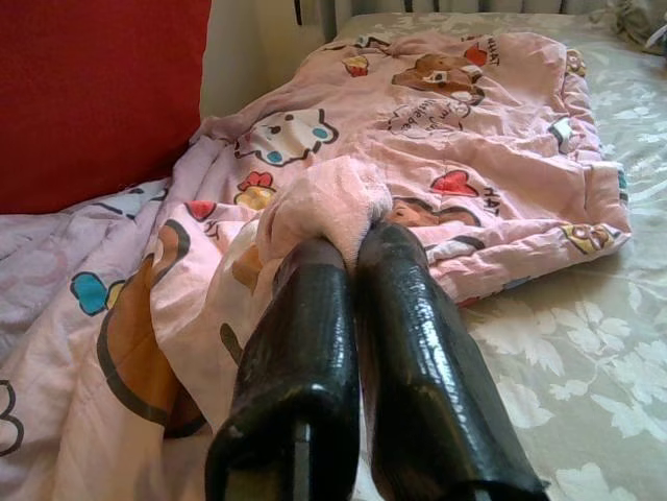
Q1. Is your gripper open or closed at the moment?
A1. My gripper is mostly closed, with its fingertips pinched close together on some fabric.

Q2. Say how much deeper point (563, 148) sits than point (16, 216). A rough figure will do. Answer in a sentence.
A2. Point (563, 148) sits deeper in the scene than point (16, 216), by 5 in.

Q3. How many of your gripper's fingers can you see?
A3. Two fingers

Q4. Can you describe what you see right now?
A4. I see my two black gripper fingers against a pink cartoon-print cover spread on a bed with a pale, leafy-patterned sheet, with a large red object off to the left.

